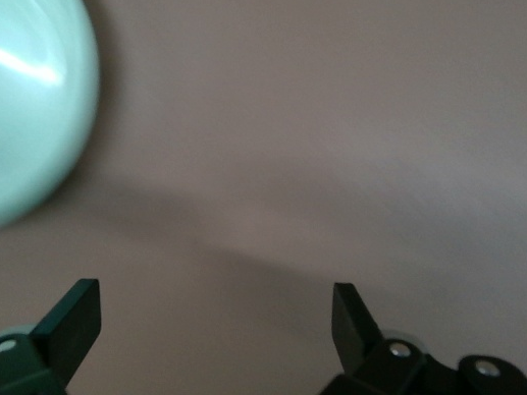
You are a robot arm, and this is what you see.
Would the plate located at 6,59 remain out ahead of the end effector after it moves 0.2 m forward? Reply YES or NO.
NO

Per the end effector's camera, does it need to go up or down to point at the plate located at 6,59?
Up

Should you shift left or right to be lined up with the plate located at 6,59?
Left

